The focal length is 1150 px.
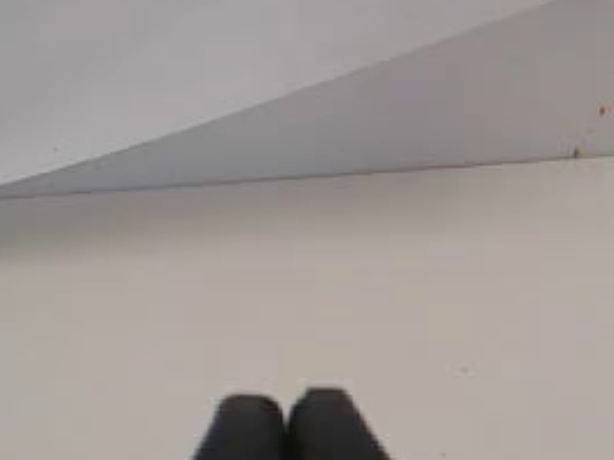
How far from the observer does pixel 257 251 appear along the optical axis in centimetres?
61.5

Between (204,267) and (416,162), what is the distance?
0.172 m

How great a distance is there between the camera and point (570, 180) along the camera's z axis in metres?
0.682

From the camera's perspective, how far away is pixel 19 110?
1.981 ft

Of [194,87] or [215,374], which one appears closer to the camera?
[215,374]

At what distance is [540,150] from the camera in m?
0.711

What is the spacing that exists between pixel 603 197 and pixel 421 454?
0.864 feet

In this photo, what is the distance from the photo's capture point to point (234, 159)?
0.686 metres

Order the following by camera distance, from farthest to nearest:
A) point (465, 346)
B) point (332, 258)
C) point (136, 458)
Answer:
point (332, 258) > point (465, 346) > point (136, 458)

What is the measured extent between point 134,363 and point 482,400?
15.6 centimetres

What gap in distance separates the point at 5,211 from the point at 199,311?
0.173m

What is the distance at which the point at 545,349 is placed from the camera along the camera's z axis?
52.2 cm

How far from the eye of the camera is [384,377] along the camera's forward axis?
0.505 metres

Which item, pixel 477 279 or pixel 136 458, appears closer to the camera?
pixel 136 458

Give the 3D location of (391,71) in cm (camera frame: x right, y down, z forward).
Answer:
(4.8, -9.1, 65.9)

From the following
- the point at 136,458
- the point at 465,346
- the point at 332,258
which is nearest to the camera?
the point at 136,458

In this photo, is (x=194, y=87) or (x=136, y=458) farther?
(x=194, y=87)

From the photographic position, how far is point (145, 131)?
61.4 cm

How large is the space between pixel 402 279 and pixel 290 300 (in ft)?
0.195

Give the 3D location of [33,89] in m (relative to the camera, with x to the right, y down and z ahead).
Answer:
(-0.144, -0.074, 0.601)

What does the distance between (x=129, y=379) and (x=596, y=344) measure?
0.690ft

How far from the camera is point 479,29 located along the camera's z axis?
654mm

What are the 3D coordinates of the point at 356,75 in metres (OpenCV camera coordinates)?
(0.028, -0.089, 0.659)
